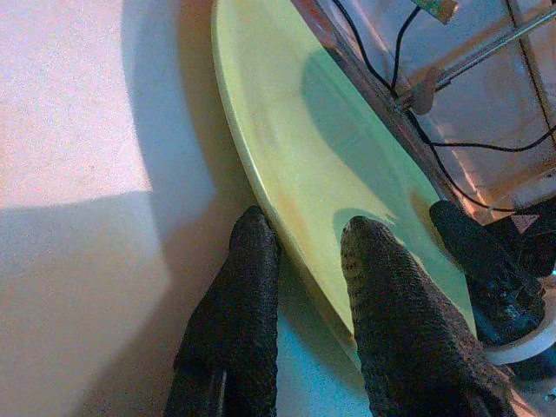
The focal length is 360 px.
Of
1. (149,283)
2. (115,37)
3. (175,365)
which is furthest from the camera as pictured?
(115,37)

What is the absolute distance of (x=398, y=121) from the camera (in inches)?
20.94

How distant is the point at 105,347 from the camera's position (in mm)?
70

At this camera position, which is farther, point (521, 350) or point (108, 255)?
point (521, 350)

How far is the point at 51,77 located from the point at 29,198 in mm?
33

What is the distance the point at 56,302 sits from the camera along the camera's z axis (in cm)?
6.8

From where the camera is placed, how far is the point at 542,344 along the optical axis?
8.71 inches

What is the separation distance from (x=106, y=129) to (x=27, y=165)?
0.02 meters

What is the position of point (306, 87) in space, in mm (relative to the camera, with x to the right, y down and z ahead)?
(16, -72, 208)

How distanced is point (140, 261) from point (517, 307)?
247 mm

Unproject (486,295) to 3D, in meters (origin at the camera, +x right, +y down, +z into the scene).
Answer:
(0.143, 0.060, 0.240)

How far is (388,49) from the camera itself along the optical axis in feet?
1.73

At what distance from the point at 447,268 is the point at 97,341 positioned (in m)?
0.23

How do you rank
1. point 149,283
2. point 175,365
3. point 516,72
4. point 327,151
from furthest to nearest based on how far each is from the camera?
point 516,72 > point 327,151 > point 149,283 > point 175,365

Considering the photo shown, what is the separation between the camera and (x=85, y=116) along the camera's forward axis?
0.287 feet

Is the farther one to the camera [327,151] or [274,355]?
[327,151]

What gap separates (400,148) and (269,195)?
0.734 ft

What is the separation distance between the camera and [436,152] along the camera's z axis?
25.34 inches

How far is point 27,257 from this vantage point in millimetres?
67

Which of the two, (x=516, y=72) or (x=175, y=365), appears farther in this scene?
(x=516, y=72)

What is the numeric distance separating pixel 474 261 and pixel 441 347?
0.21 metres

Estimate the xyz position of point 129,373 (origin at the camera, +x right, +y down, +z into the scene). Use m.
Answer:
(-0.030, 0.033, 0.071)

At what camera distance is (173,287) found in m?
0.09
